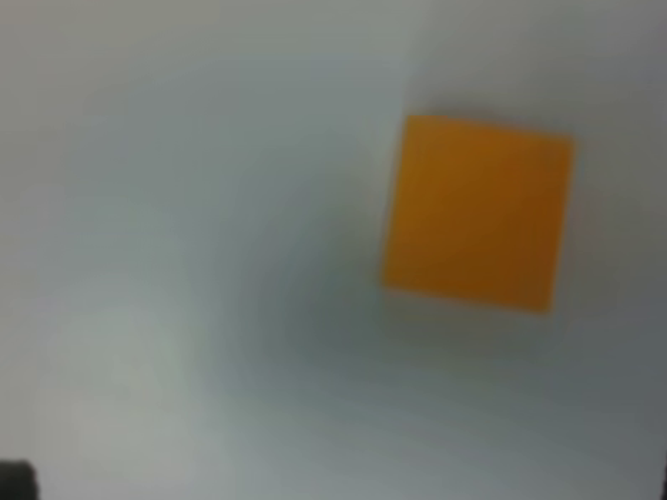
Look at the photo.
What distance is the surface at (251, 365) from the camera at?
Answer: 22.9 cm
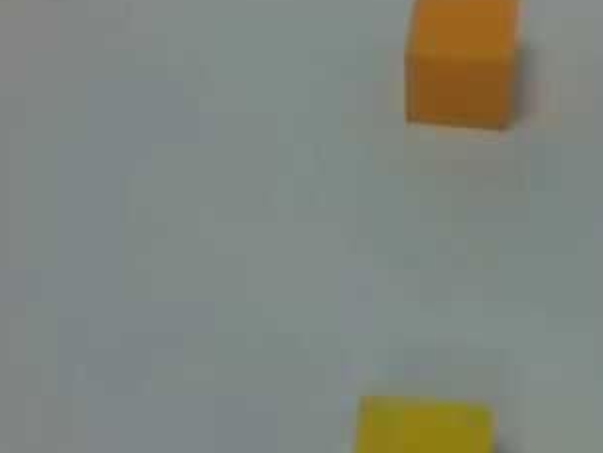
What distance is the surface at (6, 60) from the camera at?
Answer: 47.7 cm
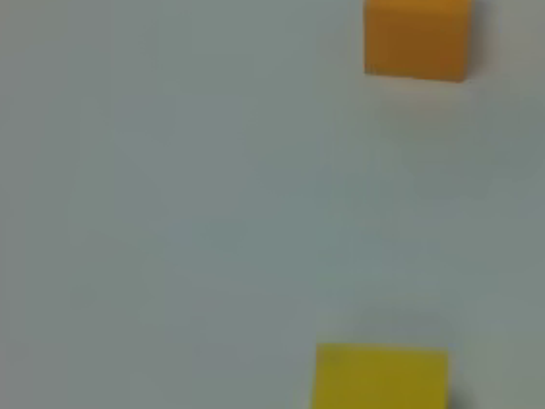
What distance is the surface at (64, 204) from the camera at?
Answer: 37.0 cm
